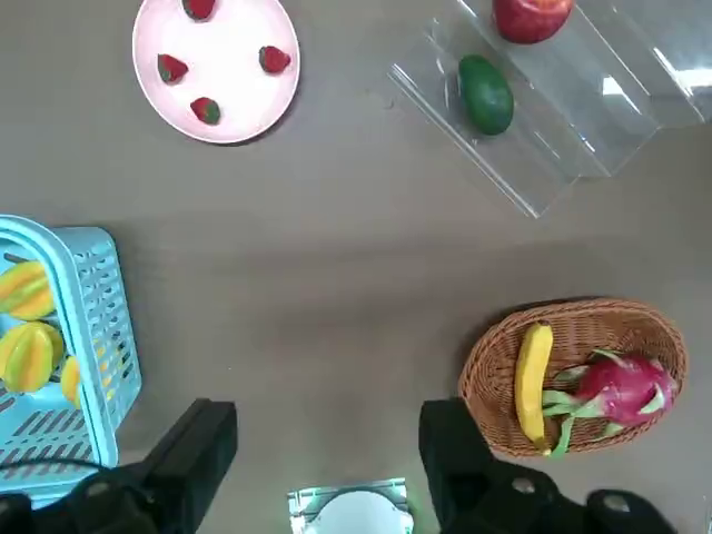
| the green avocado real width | 5 cm |
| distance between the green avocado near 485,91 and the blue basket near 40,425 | 72 cm |
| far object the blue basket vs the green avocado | The blue basket |
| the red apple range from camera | 41 cm |
